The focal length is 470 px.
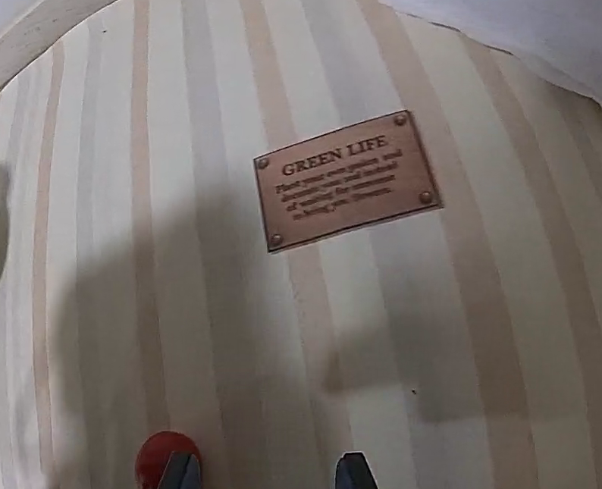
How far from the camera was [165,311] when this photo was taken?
0.677 ft

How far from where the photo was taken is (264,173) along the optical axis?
0.211 metres

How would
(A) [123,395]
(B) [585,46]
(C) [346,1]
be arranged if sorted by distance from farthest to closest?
(C) [346,1] > (A) [123,395] > (B) [585,46]

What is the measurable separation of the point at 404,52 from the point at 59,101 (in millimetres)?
237

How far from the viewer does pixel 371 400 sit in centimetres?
16.3

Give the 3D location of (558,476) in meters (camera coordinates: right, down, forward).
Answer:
(0.092, 0.075, 0.131)

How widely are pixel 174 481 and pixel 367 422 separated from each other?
89 mm

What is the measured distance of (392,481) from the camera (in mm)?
150

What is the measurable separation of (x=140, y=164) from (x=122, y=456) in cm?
15.2

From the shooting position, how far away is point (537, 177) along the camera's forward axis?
6.64 inches

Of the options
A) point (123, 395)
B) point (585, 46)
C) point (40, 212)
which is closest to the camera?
point (585, 46)

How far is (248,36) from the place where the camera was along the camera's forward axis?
247 millimetres

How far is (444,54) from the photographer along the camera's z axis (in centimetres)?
20.0

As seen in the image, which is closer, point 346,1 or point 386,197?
point 386,197

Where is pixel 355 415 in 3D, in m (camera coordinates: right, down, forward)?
(0.021, 0.062, 0.163)

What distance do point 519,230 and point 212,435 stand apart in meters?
0.148

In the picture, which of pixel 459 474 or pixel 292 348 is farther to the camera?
pixel 292 348

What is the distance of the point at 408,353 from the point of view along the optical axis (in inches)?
6.47

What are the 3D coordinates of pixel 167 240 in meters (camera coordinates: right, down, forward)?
(-0.063, -0.003, 0.219)

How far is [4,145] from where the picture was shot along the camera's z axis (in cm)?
31.4

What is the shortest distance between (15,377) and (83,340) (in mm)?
65

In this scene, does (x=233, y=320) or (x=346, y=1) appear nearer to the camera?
(x=233, y=320)

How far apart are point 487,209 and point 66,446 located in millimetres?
228
